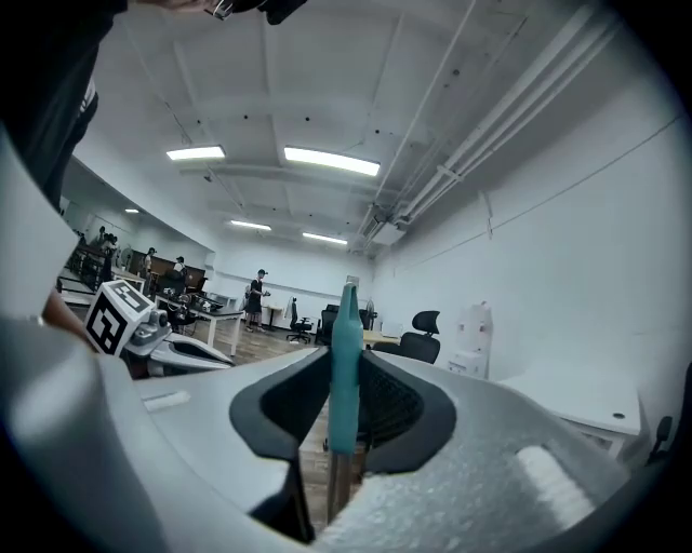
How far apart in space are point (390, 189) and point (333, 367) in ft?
11.006

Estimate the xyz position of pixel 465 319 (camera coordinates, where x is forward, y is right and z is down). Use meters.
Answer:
(1.375, 1.197, 0.449)

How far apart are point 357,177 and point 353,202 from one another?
2.429 ft

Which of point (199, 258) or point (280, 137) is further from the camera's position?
point (199, 258)

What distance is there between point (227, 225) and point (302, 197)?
137.60 inches

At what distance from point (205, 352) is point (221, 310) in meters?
2.431

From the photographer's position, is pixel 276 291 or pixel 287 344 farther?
pixel 276 291

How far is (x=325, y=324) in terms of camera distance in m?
3.513

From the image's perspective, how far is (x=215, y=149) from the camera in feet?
5.071

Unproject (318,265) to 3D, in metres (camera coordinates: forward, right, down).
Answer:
(5.422, -0.876, -0.293)

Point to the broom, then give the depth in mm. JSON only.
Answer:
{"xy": [344, 355], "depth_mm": 98}

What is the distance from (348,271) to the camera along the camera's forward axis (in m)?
5.515

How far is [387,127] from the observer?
180.8 cm

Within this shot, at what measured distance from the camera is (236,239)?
5201 mm

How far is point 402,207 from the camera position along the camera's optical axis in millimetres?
2654

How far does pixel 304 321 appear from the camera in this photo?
14.284 ft

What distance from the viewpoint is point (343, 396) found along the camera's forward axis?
96mm
